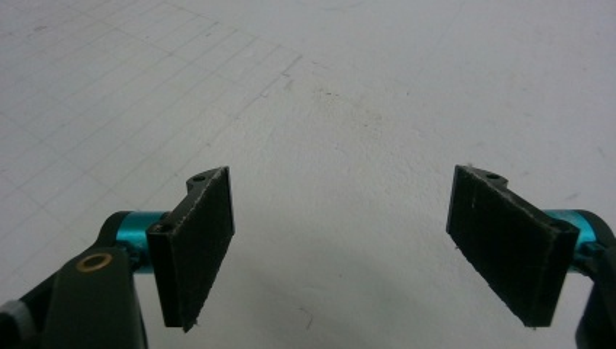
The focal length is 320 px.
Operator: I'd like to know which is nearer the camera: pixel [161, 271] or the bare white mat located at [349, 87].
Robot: Pixel [161, 271]
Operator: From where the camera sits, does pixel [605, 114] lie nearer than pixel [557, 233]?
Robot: No
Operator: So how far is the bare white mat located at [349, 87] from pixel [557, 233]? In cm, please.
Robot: 15.4 centimetres
